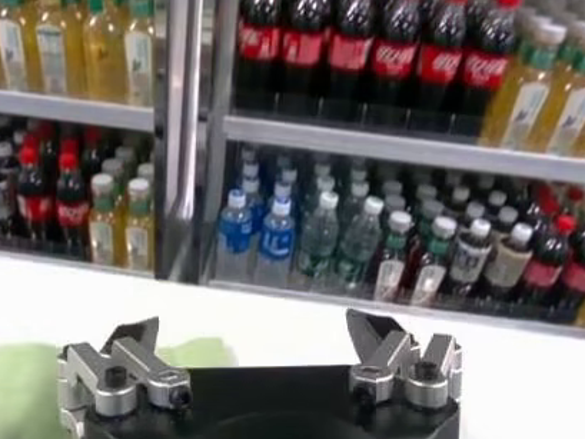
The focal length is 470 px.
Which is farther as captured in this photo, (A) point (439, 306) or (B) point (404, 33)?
(A) point (439, 306)

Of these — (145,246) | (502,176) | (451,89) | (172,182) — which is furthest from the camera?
(502,176)

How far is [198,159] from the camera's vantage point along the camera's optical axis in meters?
0.72

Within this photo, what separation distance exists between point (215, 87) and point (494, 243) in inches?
22.78

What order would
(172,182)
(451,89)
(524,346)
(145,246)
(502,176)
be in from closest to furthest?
(524,346) → (172,182) → (451,89) → (145,246) → (502,176)

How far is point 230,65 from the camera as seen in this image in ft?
2.39

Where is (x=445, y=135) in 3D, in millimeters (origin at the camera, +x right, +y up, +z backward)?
(253, 141, -811)

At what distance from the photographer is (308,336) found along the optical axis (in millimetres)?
270

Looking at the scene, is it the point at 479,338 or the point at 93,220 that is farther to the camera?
the point at 93,220

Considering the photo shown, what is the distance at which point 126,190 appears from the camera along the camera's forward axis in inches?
35.47

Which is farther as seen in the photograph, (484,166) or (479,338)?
(484,166)

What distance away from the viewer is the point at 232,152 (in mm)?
954

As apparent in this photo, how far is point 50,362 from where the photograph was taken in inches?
8.56

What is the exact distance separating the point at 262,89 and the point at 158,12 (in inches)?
8.62

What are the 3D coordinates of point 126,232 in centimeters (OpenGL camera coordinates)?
(-32.4, -2.5, -88.3)

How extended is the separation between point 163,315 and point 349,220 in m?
0.65

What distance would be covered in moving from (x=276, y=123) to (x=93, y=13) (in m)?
0.34

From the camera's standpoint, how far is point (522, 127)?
0.80 meters

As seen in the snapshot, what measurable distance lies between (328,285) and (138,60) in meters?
0.54

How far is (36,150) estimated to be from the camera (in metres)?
0.83

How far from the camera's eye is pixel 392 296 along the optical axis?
0.94 m

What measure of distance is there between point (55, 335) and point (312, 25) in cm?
62.9

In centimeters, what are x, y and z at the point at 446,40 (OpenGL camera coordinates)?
(23.2, 27.1, -73.6)
